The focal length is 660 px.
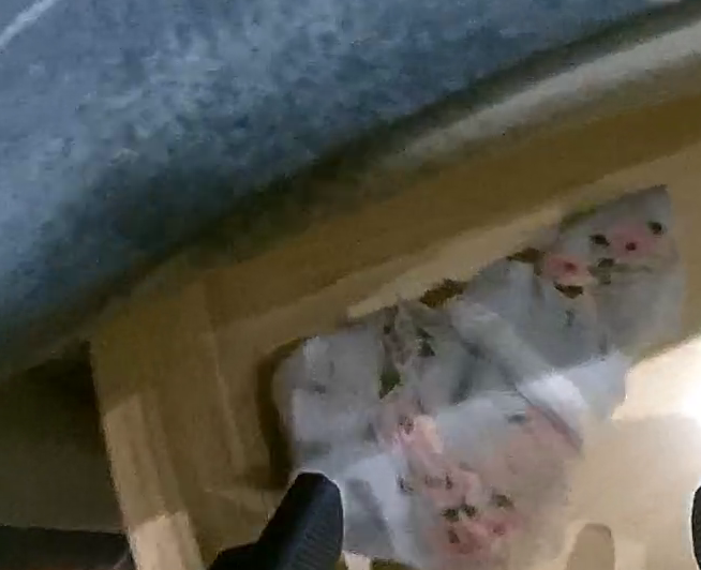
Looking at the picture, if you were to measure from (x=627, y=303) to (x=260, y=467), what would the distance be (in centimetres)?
10.6

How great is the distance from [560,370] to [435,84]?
11.2cm

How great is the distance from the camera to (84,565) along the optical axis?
0.533ft

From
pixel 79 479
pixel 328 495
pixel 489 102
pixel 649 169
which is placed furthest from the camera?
pixel 649 169

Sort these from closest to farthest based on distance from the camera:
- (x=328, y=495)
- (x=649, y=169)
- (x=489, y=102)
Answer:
(x=489, y=102) < (x=328, y=495) < (x=649, y=169)

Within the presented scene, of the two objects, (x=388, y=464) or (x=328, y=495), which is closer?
(x=328, y=495)

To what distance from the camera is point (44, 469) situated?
0.13m

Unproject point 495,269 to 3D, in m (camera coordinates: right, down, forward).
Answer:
(0.037, -0.004, 0.165)

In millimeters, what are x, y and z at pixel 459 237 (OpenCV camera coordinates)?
(34, -15, 203)

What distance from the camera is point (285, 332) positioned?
0.21 meters

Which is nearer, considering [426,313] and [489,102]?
[489,102]

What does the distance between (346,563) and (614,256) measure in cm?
11.6

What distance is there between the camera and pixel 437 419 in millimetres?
143

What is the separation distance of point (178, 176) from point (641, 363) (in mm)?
161

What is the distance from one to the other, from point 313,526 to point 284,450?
0.09 meters

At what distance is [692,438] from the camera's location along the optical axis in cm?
16.4

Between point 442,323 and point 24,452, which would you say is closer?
point 24,452

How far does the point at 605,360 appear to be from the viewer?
15.1 cm

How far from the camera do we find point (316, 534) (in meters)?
0.10

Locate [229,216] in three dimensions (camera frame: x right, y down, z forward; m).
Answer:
(-0.010, -0.006, 0.055)

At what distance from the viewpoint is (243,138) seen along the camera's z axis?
5.1cm

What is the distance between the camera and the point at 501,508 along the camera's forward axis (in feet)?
0.47

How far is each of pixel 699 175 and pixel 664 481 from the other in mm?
99
